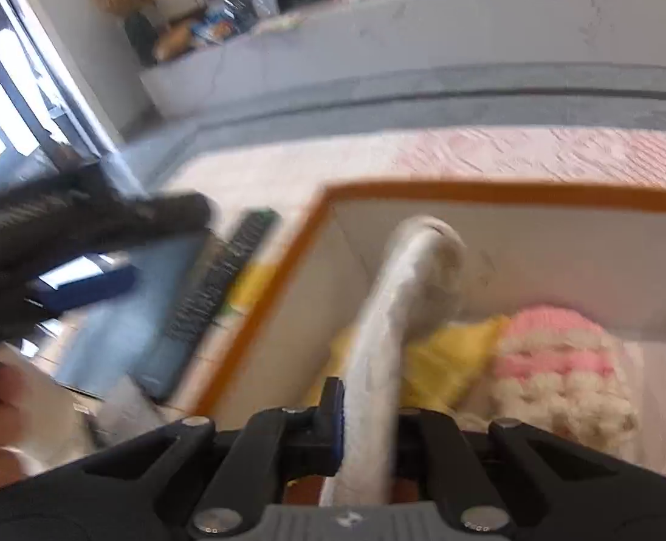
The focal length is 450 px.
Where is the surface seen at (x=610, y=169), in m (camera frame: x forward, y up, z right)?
(0.321, 0.087, 0.231)

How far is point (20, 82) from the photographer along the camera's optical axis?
1980mm

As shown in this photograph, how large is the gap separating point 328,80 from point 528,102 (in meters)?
0.84

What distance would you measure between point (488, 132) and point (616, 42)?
1.17m

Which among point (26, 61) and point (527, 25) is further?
point (26, 61)

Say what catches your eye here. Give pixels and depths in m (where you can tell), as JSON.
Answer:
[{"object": "white cloth", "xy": [389, 334]}, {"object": "orange-rimmed box", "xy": [518, 192], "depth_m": 0.194}, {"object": "yellow cloth", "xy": [446, 357]}]

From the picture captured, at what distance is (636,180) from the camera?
30.2 cm

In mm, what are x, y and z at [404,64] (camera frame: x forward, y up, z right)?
(1515, 752, 253)

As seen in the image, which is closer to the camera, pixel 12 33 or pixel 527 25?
pixel 527 25

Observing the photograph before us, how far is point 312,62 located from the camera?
1.65 m

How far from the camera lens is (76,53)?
182.7cm

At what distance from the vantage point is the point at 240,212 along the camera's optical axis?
442 mm

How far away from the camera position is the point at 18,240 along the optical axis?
0.368ft

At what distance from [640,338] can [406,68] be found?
60.27 inches

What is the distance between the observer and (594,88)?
43.33 inches

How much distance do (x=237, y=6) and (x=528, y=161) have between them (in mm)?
1723

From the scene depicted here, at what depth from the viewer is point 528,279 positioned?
22.5 cm

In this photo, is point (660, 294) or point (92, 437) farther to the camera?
point (92, 437)
